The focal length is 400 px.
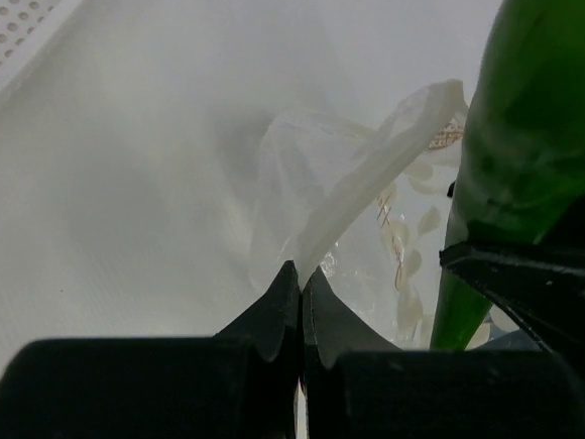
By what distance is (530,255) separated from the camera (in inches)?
4.34

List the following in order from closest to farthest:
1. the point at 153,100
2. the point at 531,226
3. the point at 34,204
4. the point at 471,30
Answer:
the point at 531,226, the point at 34,204, the point at 153,100, the point at 471,30

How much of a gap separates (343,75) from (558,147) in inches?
14.04

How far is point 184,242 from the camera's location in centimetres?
33.0

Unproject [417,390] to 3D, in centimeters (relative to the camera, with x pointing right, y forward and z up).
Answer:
(1.0, 3.1, -1.4)

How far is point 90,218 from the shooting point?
0.990 feet

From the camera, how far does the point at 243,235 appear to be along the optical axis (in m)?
0.35

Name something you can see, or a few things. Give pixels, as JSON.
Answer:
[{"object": "zip-top bag", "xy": [346, 195]}]

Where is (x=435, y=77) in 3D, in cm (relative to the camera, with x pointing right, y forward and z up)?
(17.2, 46.9, 17.1)

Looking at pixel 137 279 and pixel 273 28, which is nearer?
pixel 137 279

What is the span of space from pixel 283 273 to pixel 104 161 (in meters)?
0.24

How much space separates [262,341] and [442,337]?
10.6cm

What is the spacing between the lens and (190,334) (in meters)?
0.33

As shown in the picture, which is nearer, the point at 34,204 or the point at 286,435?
the point at 286,435

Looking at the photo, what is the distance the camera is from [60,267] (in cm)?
29.1

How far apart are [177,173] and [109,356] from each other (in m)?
0.31

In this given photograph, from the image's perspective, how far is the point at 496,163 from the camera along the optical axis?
0.316ft

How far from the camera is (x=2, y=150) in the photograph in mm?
282
